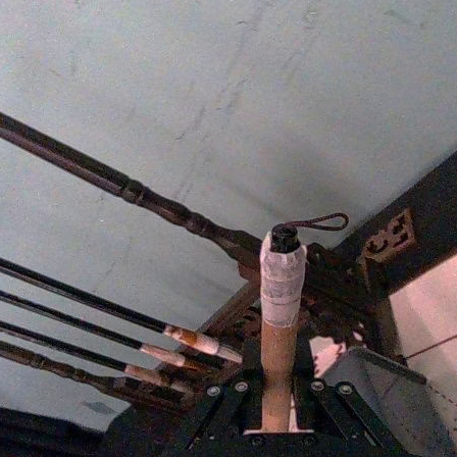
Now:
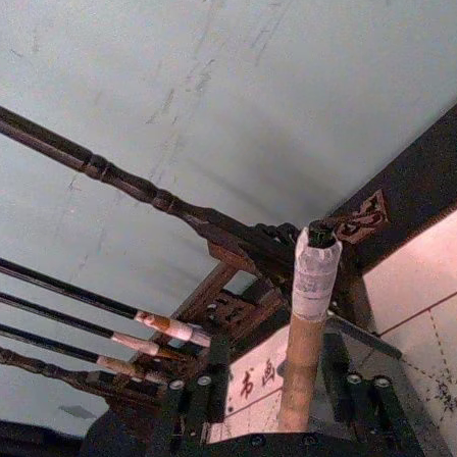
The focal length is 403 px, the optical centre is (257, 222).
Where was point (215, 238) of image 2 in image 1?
[245, 260]
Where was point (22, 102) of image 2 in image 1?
[58, 118]
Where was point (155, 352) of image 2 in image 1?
[181, 363]
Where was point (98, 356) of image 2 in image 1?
[126, 365]
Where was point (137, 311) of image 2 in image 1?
[165, 325]
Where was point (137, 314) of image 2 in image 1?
[166, 328]
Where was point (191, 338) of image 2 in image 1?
[217, 352]
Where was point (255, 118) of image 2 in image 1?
[284, 136]
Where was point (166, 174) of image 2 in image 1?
[194, 189]
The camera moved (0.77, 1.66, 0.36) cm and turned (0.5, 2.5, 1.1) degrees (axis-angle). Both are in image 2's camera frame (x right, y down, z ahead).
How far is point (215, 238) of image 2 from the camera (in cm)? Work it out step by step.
In image 1: (245, 260)
Lens distortion: small
With the camera's turn undone = (245, 260) rotated by (-0.5, -2.5, -1.1) degrees = (228, 264)
Parallax in y = 264 − 238 = 26 px
Pixels from centre = 264 − 222 = 42 px
Depth = (focal length × move down − pixels from centre × move ahead) ÷ parallax = (403 × 1.66 − 42 × 0.36) ÷ 26 = (668.98 − 15.12) ÷ 26 = 653.86 ÷ 26 = 25.1 cm
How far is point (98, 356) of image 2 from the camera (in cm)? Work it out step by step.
In image 1: (126, 365)
Lens distortion: small
With the camera's turn undone = (126, 365) rotated by (-0.5, -2.5, -1.1) degrees = (109, 374)
Parallax in y = 374 − 356 = 18 px
Pixels from centre = 374 − 222 = 152 px
Depth = (focal length × move down − pixels from centre × move ahead) ÷ parallax = (403 × 1.66 − 152 × 0.36) ÷ 18 = (668.98 − 54.72) ÷ 18 = 614.26 ÷ 18 = 34.1 cm
